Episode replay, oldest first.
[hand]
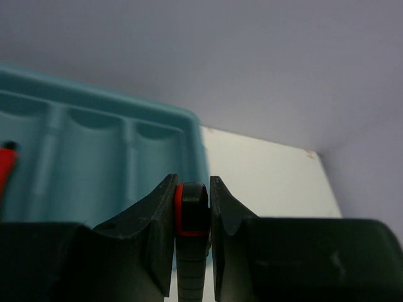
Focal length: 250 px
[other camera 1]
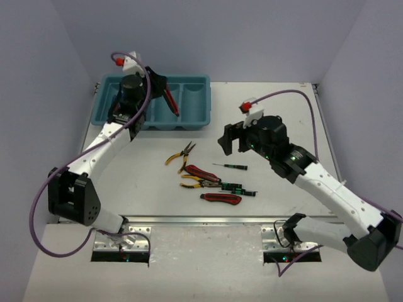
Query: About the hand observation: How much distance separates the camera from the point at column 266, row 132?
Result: 65.2 centimeters
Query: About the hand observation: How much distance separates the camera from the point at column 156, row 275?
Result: 8.6 centimeters
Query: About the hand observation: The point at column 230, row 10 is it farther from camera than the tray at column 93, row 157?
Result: No
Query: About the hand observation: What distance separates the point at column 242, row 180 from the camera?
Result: 60.7 centimeters
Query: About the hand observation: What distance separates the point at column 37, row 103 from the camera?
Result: 39.6 centimeters
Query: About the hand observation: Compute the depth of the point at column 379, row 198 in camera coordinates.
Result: 73.3 centimeters
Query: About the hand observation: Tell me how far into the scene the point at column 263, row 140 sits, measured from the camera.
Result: 72.0 centimeters
